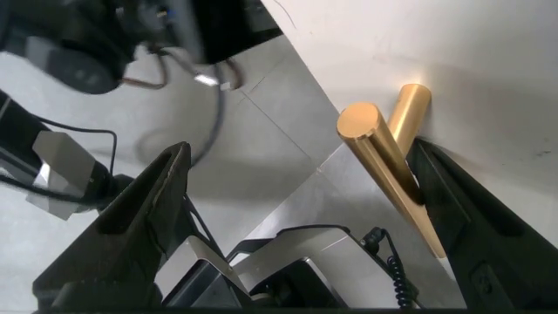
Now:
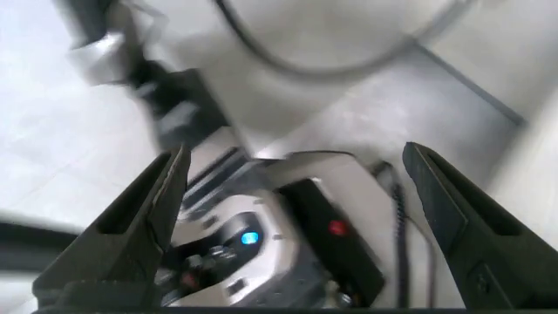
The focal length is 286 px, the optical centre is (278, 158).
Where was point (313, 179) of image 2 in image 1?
[307, 260]
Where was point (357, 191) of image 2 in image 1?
[354, 270]
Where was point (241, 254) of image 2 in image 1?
out of view
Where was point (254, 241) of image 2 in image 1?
out of view
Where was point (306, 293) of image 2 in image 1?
out of view
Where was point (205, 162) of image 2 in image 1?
[172, 280]
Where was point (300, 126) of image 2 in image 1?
[297, 190]
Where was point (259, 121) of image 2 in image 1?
[251, 196]
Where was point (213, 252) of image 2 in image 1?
out of view
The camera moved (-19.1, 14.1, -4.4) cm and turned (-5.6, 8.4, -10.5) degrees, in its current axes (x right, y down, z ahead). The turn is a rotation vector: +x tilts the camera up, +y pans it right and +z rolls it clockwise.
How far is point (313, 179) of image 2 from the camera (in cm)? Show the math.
Match in image 1: (307, 260)
Lens distortion: small
Corrected for the turn = (307, 260) rotated by (5.6, -8.4, 10.5) degrees = (249, 229)
Parallax in x = 249 − 313 = -64 px
Pixels from centre = 249 − 278 = -29 px
Depth = (focal length × move right − pixels from centre × move ahead) ÷ parallax = (286 × (-19.1) − (-29) × (-4.4)) ÷ (-64) = (-5462.6 − 127.6) ÷ (-64) = -5590.2 ÷ (-64) = 87.3 cm
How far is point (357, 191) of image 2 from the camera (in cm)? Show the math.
Match in image 1: (354, 270)
Lens distortion: small
Corrected for the turn = (354, 270) rotated by (5.6, -8.4, 10.5) degrees = (291, 244)
Parallax in x = 291 − 357 = -66 px
Pixels from centre = 291 − 278 = 13 px
Depth = (focal length × move right − pixels from centre × move ahead) ÷ parallax = (286 × (-19.1) − 13 × (-4.4)) ÷ (-66) = (-5462.6 − (-57.2)) ÷ (-66) = -5405.4 ÷ (-66) = 81.9 cm
